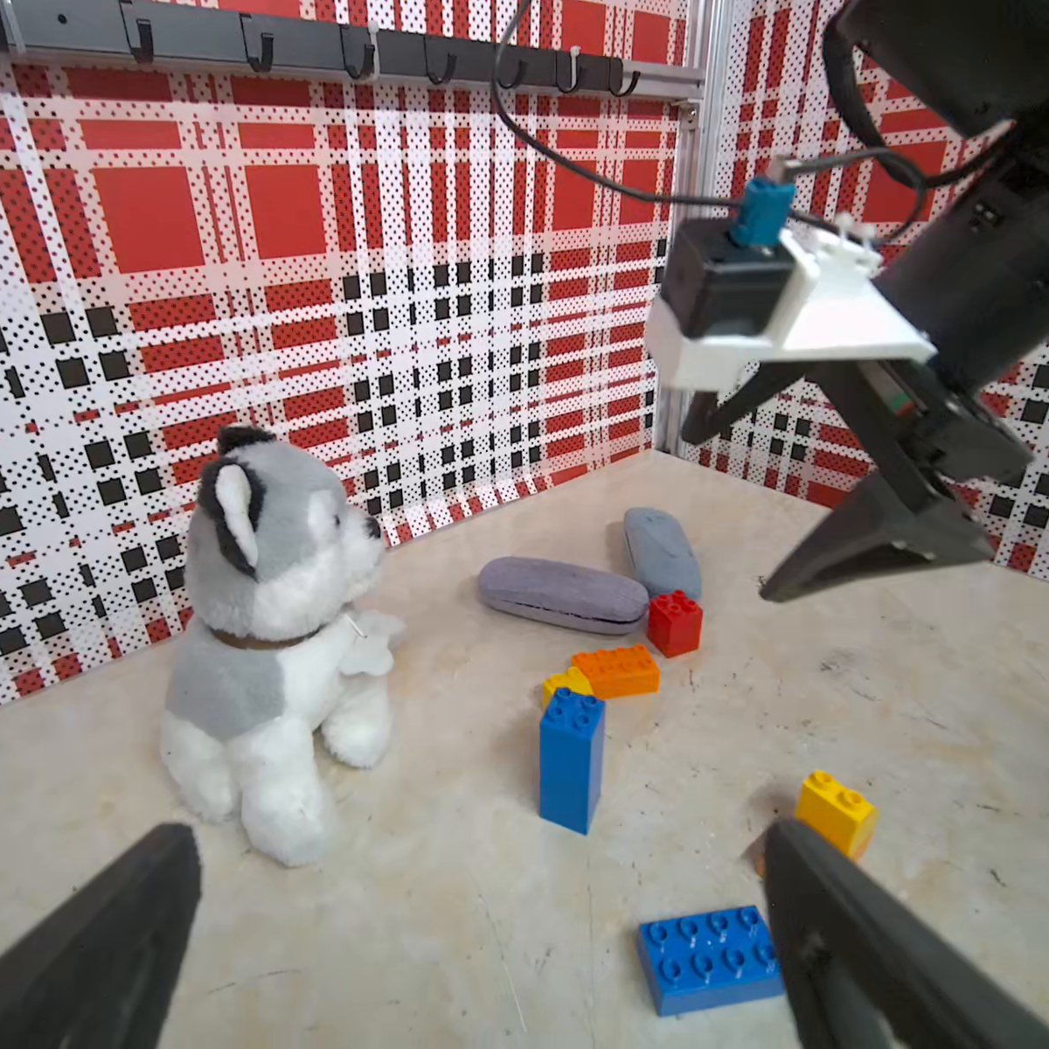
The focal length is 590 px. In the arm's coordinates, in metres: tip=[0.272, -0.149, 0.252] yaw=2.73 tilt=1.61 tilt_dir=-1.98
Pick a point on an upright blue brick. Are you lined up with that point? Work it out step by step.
Upright blue brick: pixel (573, 761)
Where the gripper would land if lowered vertically: below the image
Gap right in the image ≈ 0.050 m
Gap up in the image ≈ 0.194 m
Image right, in the arm's axes = (cos(yaw), sin(yaw)) = (cos(2.73), sin(2.73)) = (-0.916, 0.400)
Image up, in the arm's axes = (-sin(yaw), cos(yaw)) = (-0.400, -0.916)
Move = gap right * image right + gap up * image up = 0.050 * (-0.916, 0.400) + 0.194 * (-0.400, -0.916) = (-0.123, -0.158) m
New position = tip + move = (0.272, -0.149) + (-0.123, -0.158) = (0.149, -0.307) m
Distance to move = sqrt((-0.123)^2 + (-0.158)^2) = 0.200 m
Lined up (within 0.02 m)? 0.200 >= 0.02, so no
